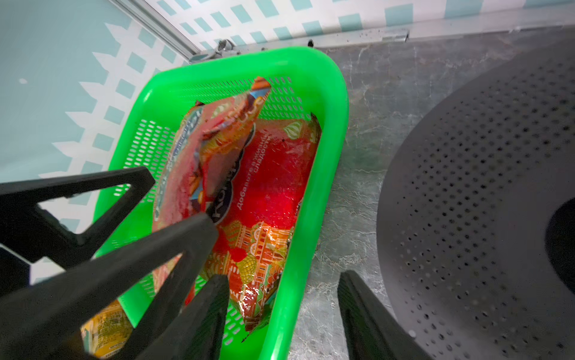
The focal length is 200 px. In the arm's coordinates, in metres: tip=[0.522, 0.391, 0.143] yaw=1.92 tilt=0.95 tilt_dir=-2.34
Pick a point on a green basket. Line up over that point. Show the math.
Green basket: at (302, 74)
Going straight down, the gripper lands at: (327, 279)
Error right in the image ≈ -0.001 m
Error up in the image ≈ 0.149 m
Image right, in the arm's axes = (cos(yaw), sin(yaw)) = (cos(1.92), sin(1.92)) = (-0.342, 0.940)
Image up, in the arm's axes = (-sin(yaw), cos(yaw)) = (-0.940, -0.342)
Move = error right · image right + error up · image up = -0.001 · (-0.342, 0.940) + 0.149 · (-0.940, -0.342) = (-0.140, -0.052) m
New position = tip + move = (0.522, 0.391) + (-0.140, -0.052) = (0.382, 0.339) m
Distance to move = √((-0.140)² + (-0.052)²) = 0.149 m
Lined up before moving (within 0.02 m)? 0.149 ≥ 0.02, so no
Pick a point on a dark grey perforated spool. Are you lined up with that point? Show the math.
Dark grey perforated spool: at (480, 181)
Going straight down, the gripper lands at: (327, 279)
Error right in the image ≈ 0.093 m
Error up in the image ≈ 0.051 m
Image right, in the arm's axes = (cos(yaw), sin(yaw)) = (cos(1.92), sin(1.92)) = (-0.342, 0.940)
Image up, in the arm's axes = (-sin(yaw), cos(yaw)) = (-0.940, -0.342)
Move = error right · image right + error up · image up = 0.093 · (-0.342, 0.940) + 0.051 · (-0.940, -0.342) = (-0.080, 0.070) m
New position = tip + move = (0.522, 0.391) + (-0.080, 0.070) = (0.442, 0.461) m
Distance to move = √((-0.080)² + 0.070²) = 0.106 m
Lined up (within 0.02 m)? 0.106 ≥ 0.02, so no
